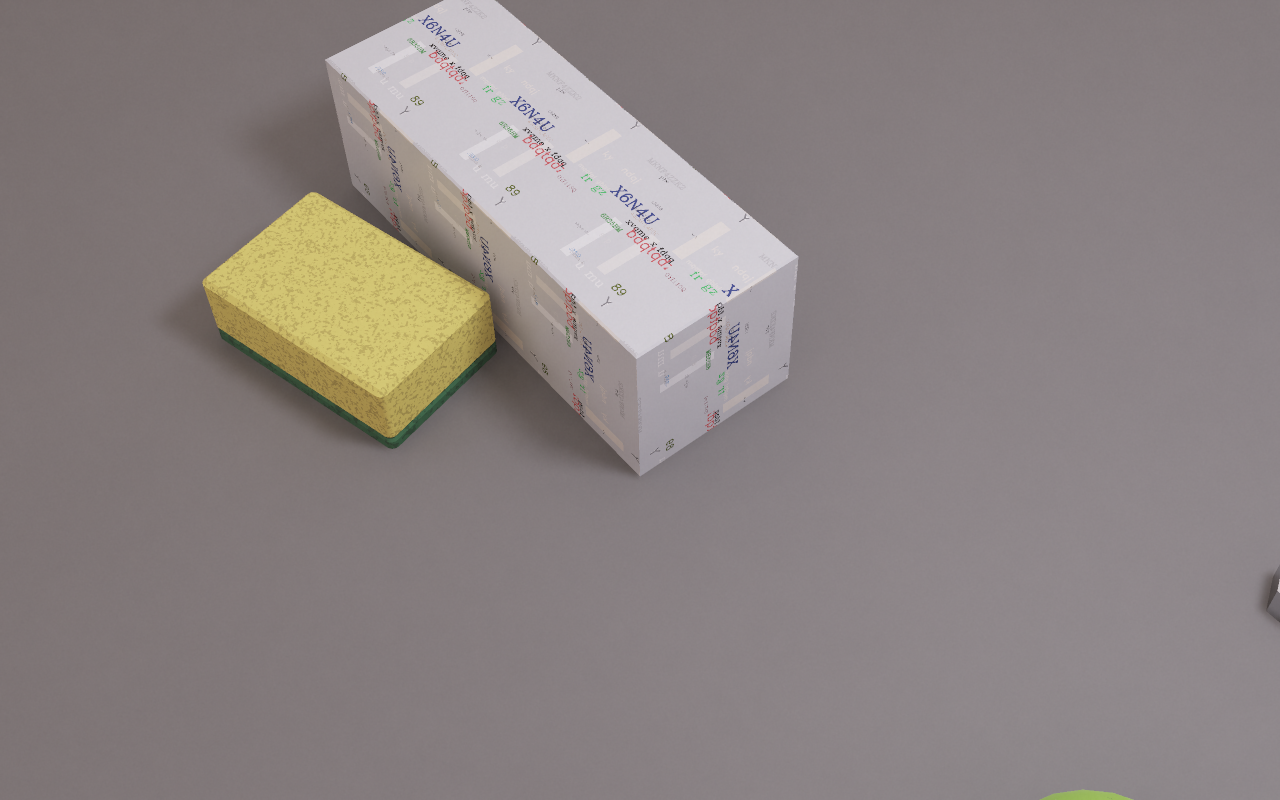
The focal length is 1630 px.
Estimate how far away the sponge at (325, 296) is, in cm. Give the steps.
Real size ≈ 10.0 cm
Endpoints: (246, 244), (460, 385)
Size in the image = sqrt((460 - 246)^2 + (385 - 244)^2) = 256 px
Depth = focal length * real size / size in the image = 1630 * 10.0 / 256 = 63.7 cm
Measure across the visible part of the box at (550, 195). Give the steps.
Real size ≈ 20.8 cm
Endpoints: (386, 29), (752, 400)
Size in the image = sqrt((752 - 386)^2 + (400 - 29)^2) = 521 px
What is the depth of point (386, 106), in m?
0.62
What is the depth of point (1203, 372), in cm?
62.6
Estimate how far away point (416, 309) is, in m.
0.61
